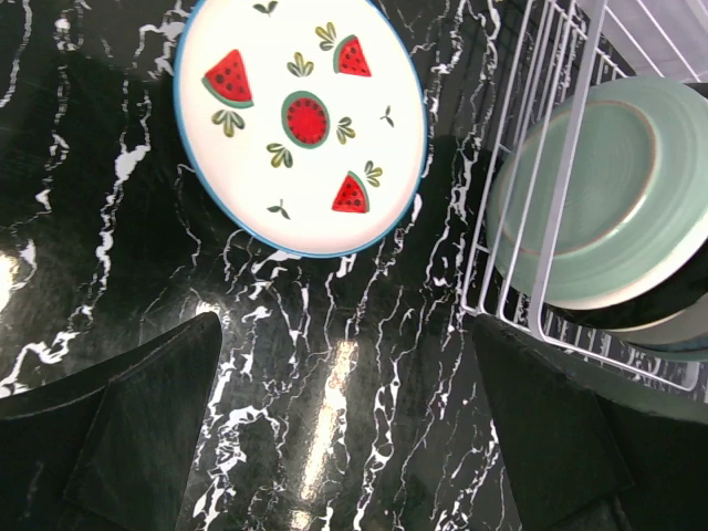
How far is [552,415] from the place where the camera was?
0.306ft

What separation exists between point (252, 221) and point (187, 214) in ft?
0.16

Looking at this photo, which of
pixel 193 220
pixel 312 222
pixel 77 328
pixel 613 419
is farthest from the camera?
pixel 312 222

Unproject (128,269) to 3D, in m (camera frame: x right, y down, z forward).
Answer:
(-0.148, 0.000, 0.280)

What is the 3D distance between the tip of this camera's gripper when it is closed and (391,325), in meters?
0.25

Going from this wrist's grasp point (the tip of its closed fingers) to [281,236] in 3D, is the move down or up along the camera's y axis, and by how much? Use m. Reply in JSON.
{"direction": "up", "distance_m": 0.043}

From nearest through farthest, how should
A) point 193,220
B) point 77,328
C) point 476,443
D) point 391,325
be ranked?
point 77,328 < point 193,220 < point 391,325 < point 476,443

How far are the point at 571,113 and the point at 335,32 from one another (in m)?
0.20

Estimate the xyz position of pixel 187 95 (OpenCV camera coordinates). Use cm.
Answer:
(-10.3, -10.7, 26.3)

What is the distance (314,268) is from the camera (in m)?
0.35

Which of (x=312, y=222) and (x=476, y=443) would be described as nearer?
(x=312, y=222)

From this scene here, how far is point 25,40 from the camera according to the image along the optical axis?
24.7 centimetres

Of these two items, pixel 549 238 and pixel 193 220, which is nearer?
pixel 193 220

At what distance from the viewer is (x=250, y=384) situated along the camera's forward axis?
32.7 cm

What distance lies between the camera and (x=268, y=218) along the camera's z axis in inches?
11.84

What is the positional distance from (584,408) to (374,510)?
1.212 ft

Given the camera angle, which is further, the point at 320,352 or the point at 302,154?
the point at 320,352

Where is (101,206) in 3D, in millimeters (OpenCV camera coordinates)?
(-161, -40, 270)

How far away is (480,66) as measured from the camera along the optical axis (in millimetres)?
447

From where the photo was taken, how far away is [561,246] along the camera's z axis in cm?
33.7

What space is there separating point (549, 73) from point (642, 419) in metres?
0.54

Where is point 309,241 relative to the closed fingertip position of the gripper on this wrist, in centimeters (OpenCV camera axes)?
(-3.2, -4.0, 16.7)

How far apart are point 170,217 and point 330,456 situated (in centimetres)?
23.3

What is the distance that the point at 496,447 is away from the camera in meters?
0.48

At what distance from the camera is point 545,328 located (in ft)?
1.68

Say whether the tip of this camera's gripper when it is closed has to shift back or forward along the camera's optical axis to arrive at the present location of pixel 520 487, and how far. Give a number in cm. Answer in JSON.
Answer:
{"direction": "back", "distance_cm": 3.8}

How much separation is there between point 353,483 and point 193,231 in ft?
0.84
